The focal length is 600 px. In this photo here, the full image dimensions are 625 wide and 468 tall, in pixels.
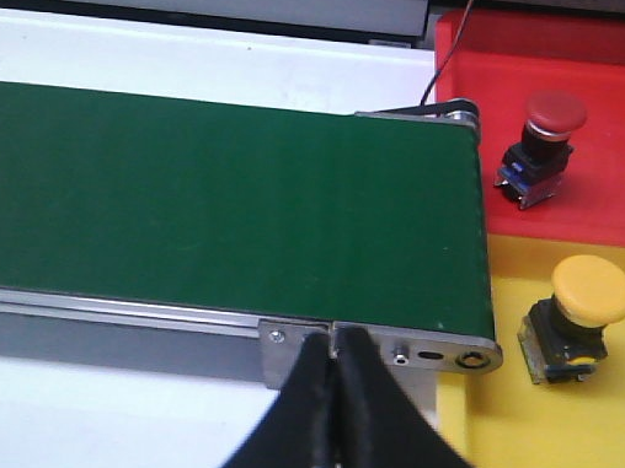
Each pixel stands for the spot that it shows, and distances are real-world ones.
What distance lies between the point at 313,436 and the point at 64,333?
0.308 meters

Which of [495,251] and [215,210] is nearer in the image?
[215,210]

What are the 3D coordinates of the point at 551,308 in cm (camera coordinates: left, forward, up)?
(-12.3, 30.7, -3.8)

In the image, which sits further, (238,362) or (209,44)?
(209,44)

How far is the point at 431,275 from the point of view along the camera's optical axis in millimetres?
296

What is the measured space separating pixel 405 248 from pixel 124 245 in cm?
14.2

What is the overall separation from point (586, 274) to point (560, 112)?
0.119 m

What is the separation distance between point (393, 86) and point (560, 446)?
1.002 ft

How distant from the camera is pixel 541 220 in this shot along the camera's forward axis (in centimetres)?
40.3

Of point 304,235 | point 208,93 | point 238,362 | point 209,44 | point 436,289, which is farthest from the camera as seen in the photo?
point 209,44

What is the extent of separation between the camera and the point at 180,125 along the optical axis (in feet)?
1.191

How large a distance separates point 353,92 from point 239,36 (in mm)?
126

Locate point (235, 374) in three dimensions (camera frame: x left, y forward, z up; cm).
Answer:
(4.2, 33.9, -7.7)

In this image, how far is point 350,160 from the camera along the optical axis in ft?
1.137

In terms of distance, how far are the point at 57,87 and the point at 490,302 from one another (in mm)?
290

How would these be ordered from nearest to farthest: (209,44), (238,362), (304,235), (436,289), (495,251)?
(436,289)
(304,235)
(238,362)
(495,251)
(209,44)

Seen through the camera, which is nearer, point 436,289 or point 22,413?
point 436,289

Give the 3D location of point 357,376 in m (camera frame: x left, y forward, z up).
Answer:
(-0.007, 0.094, -0.022)

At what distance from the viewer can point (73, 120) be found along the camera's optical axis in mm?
365

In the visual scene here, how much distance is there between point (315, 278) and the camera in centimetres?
29.6

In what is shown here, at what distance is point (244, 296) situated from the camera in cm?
29.0

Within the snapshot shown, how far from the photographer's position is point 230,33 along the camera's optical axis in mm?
543

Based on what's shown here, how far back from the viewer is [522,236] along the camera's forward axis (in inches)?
14.15
